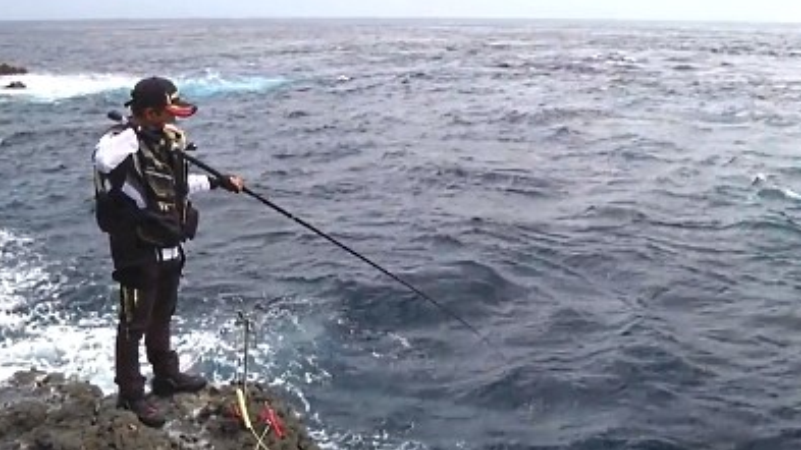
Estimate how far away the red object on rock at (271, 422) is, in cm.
663.3
